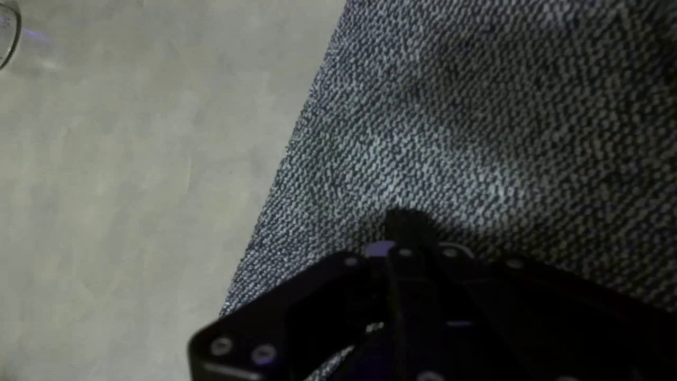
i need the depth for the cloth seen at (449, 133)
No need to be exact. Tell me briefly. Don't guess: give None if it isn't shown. 16 cm or so.
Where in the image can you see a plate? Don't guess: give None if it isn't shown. None
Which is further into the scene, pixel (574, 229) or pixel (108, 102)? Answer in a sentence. Pixel (108, 102) is more distant.
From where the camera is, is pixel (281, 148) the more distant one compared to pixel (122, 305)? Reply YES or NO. NO
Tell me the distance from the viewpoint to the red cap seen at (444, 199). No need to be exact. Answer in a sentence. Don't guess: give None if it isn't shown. None
